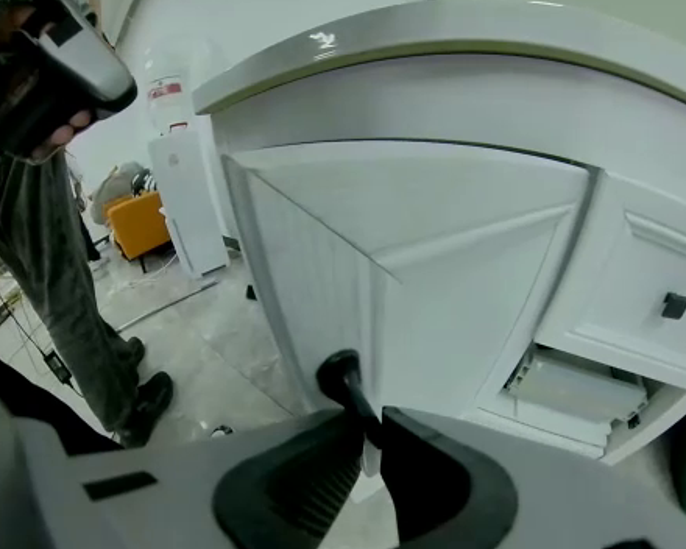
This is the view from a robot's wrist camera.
Q: Could you check if the spot at pixel 195,429 is closer to the camera than 300 mm? Reply YES or NO.
A: NO
Q: The spot at pixel 546,336 — depth?
A: around 225 mm
Q: How far does the spot at pixel 161,329 lie from the point of view of this shot?
A: around 1016 mm
Q: Need depth of the spot at pixel 434,123 from the camera.
A: around 223 mm
